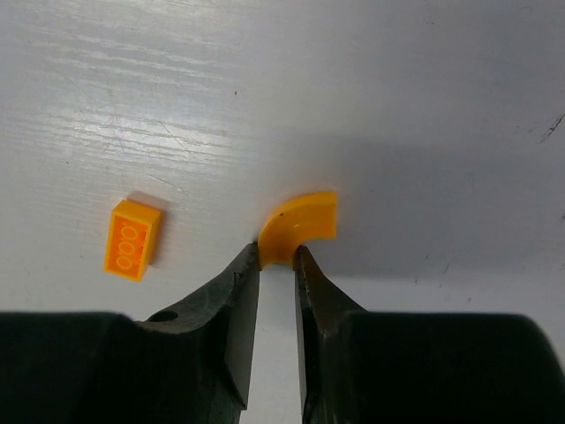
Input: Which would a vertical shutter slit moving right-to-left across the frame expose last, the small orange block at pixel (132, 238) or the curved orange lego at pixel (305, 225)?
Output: The small orange block
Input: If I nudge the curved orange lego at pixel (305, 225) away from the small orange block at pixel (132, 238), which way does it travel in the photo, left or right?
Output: Right
